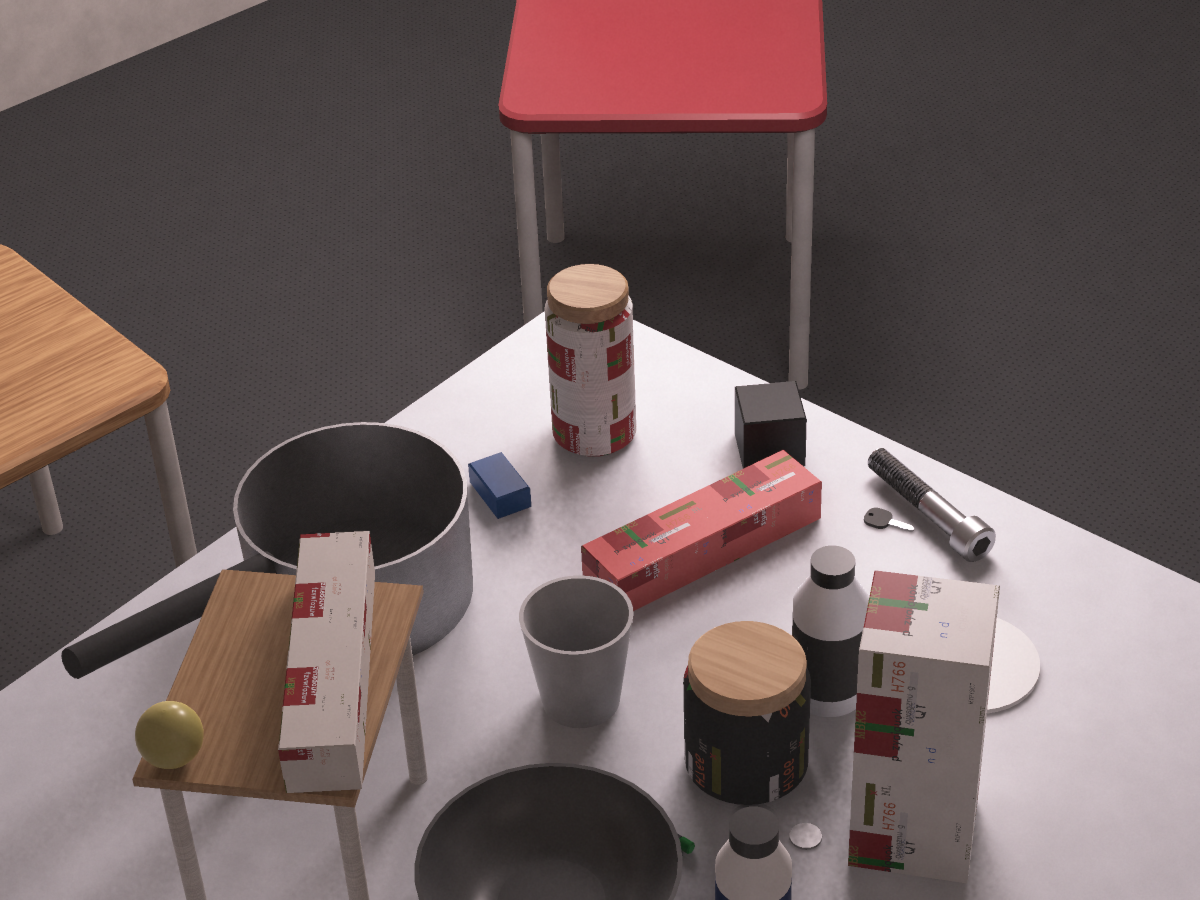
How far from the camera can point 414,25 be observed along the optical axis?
4110 mm

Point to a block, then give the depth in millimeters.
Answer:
(499, 485), 1727 millimeters

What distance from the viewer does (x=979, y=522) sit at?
1.66 metres

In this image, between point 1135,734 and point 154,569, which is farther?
point 154,569

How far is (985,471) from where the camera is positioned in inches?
120.35

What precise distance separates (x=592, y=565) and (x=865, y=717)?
338 mm

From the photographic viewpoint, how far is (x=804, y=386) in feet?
10.55

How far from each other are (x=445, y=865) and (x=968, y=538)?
47.9cm

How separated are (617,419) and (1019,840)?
48.8 centimetres

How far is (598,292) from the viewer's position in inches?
67.15

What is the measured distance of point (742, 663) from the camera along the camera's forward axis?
1.46 m

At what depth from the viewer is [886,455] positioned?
5.688ft

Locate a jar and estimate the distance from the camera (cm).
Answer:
(746, 713), 143.4 cm

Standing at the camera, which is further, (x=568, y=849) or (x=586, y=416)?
(x=586, y=416)

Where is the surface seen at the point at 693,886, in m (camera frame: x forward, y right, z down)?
(1.440, 0.061, 0.283)

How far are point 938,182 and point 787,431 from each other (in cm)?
197.9

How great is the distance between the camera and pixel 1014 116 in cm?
378.2

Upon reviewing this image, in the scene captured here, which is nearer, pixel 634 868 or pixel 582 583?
pixel 634 868

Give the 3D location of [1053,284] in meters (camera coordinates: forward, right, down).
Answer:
(3.395, 0.694, -0.253)
